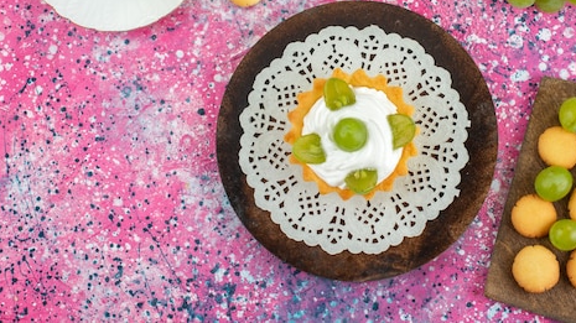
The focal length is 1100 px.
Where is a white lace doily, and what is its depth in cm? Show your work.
Pixel: (353, 212)
Edge pixels: (254, 199), (452, 88)
Span in pixels = sqrt((452 - 254)^2 + (199 - 88)^2) = 227 px
Physical span ≈ 17.1 cm
Depth = focal length * physical span / span in pixels = 1100 * 17.1 / 227 = 82.9 cm
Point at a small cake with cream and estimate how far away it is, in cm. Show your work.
Pixel: (352, 134)
Edge pixels: (291, 111), (413, 155)
Span in pixels = sqrt((413 - 291)^2 + (155 - 111)^2) = 130 px
Physical span ≈ 9.2 cm
Depth = focal length * physical span / span in pixels = 1100 * 9.2 / 130 = 77.8 cm
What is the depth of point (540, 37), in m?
0.871
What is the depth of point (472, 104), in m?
0.834
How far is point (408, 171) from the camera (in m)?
0.824
